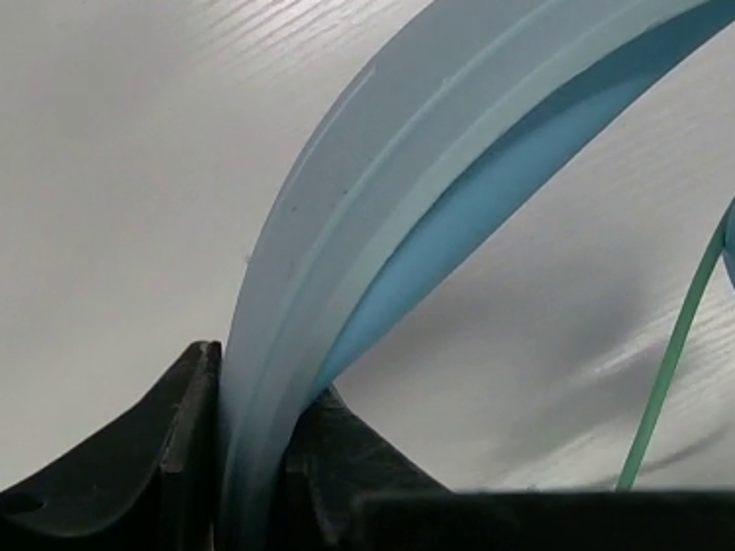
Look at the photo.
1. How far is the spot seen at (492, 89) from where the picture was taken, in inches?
3.6 in.
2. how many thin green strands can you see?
one
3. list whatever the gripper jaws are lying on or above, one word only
surface
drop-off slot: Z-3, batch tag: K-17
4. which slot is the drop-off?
Z-3
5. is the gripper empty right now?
no
